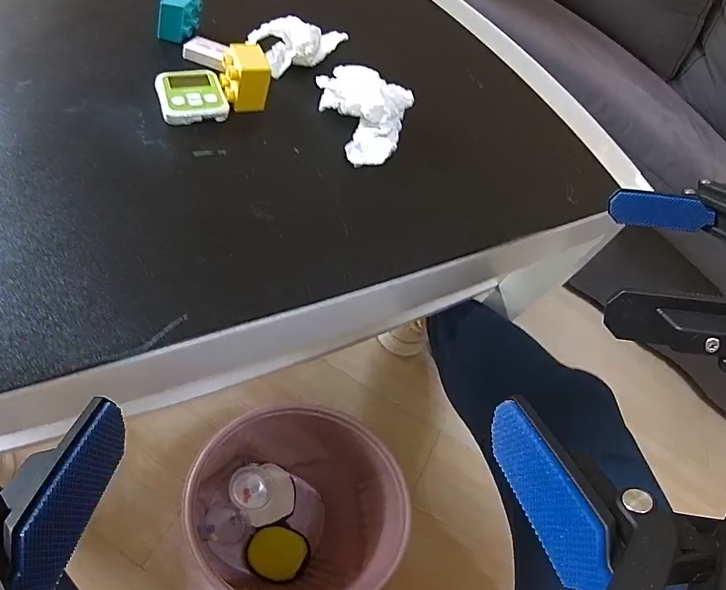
more distant: pixel (603,491) or pixel (629,304): pixel (629,304)
pixel (413,532) camera range (mm): 601
pixel (584,484) observed depth (mm): 77
camera-nearest of pixel (240,51) and pixel (3,391): pixel (3,391)
